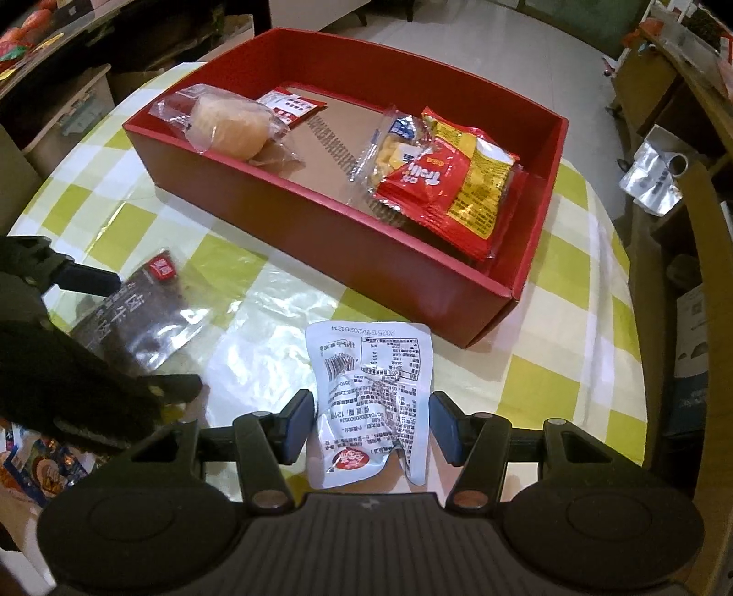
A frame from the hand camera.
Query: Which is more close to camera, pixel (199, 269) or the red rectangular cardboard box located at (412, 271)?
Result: The red rectangular cardboard box located at (412, 271).
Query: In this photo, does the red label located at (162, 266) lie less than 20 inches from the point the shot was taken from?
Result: Yes.
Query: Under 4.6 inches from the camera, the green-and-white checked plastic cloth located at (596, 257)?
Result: No.
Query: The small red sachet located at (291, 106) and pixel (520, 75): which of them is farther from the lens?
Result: Pixel (520, 75).
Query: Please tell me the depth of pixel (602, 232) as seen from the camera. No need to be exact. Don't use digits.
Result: Ten inches.
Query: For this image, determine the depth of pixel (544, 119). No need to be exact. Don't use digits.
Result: Eight inches.
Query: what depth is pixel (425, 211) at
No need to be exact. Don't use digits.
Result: Eight inches.
